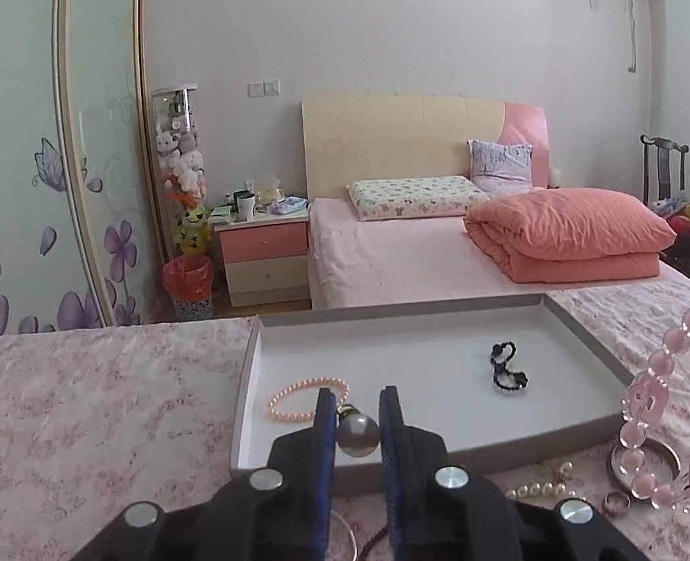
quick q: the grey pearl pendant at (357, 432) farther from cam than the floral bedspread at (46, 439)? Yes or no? no
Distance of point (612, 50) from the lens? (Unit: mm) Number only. 2110
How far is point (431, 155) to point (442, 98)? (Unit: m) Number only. 0.347
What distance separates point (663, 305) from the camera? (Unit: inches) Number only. 17.9
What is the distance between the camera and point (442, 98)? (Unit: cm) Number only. 211.6
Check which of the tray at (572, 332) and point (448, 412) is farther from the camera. tray at (572, 332)
